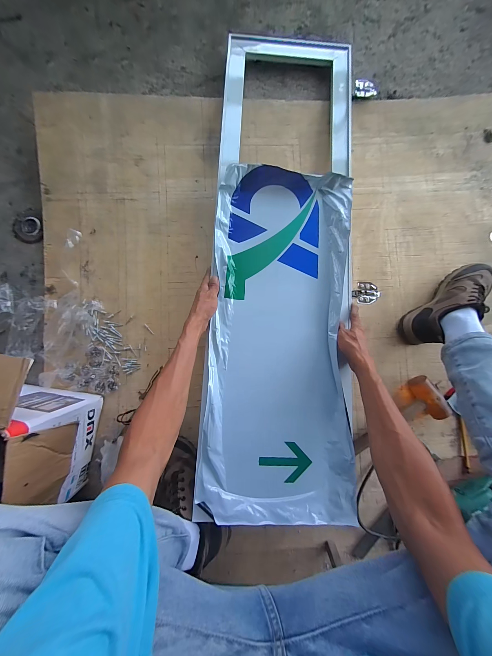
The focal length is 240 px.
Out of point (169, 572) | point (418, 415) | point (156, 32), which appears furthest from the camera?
point (156, 32)

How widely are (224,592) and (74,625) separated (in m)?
0.212

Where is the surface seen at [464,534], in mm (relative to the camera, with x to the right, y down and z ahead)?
(242, 228, 260)

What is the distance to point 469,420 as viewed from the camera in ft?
1.220

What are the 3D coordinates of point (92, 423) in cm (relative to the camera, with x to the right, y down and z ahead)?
(-35.1, 21.8, 53.7)

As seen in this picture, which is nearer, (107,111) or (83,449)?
(83,449)

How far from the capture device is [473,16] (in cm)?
67.1

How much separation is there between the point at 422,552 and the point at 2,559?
0.407 meters

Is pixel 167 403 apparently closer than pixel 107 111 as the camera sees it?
Yes

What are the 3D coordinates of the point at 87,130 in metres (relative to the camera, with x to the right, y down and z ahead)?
(-0.401, -0.501, 0.597)

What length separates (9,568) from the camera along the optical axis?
0.182m

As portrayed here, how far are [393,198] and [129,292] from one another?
744 millimetres

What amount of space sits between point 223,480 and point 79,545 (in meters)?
0.317

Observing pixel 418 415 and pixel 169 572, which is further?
pixel 418 415

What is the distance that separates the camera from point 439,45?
66.5 centimetres

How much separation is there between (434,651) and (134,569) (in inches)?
11.53

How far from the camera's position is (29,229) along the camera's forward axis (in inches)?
23.80

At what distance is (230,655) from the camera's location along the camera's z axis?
232mm

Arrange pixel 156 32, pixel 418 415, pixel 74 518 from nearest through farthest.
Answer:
pixel 74 518
pixel 418 415
pixel 156 32

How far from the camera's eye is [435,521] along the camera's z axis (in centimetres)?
27.4

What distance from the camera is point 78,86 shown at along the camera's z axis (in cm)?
63.8

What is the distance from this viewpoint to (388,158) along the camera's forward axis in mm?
637

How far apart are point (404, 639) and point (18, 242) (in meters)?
0.992
